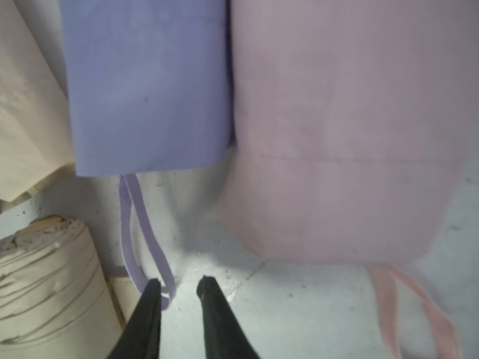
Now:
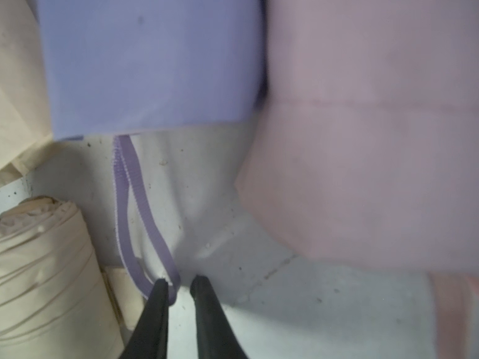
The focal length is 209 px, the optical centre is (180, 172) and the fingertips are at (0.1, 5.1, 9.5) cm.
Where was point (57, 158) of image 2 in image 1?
[65, 180]
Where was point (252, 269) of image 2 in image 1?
[236, 272]
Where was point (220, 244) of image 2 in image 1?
[208, 252]
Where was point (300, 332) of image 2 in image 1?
[278, 323]
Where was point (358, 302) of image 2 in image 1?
[320, 295]
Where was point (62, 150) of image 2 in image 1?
[69, 174]
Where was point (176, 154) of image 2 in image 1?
[170, 176]
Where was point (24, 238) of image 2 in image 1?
[43, 253]
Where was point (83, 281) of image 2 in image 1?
[92, 288]
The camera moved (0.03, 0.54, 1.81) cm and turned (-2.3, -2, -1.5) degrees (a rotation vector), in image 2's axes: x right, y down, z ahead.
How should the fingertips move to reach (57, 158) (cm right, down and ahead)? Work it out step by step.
In image 1: (65, 180)
Lens distortion: small
With the camera's turn undone = (65, 180) rotated by (2.3, 2, 1.5) degrees = (74, 169)
Shift in x = 74 - 57 = 17 px
Pixels from centre = 74 - 180 = -106 px
Depth = (focal length * move right - pixels from centre * move ahead) / shift = (209 * 0.03 - (-106) * 1.81) / 17 = (6.27 - (-191.86)) / 17 = 198.13 / 17 = 11.7 cm
Right of the camera = (x - centre x) * depth / focal length = (57 - 180) * 11.7 / 209 = -6.9 cm
Down from the camera = (y - centre y) * depth / focal length = (158 - 172) * 11.7 / 209 = -0.8 cm
From the fingertips = (right, down, depth) - fingertips = (-6.9, -0.8, 11.7) - (0.1, 5.1, 9.5) = (-7.0, -5.9, 2.2) cm
Would closing now pinch that exact spot? no
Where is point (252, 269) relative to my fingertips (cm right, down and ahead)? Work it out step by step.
In image 1: (236, 272)
Lens distortion: small
With the camera's turn undone = (236, 272) rotated by (2.3, 2, 1.5) degrees = (240, 264)
Shift in x = 240 - 252 = -12 px
Pixels from centre = 240 - 180 = 60 px
Depth = (focal length * move right - pixels from centre * move ahead) / shift = (209 * 0.03 - 60 * 1.81) / (-12) = (6.27 - 108.6) / (-12) = -102.33 / (-12) = 8.5 cm
Right of the camera ~ 3.0 cm
Down from the camera ~ 3.7 cm
From the fingertips = (right, down, depth) - fingertips = (3.0, 3.7, 8.5) - (0.1, 5.1, 9.5) = (2.9, -1.4, -1.0) cm
Would closing now pinch that exact spot? maybe
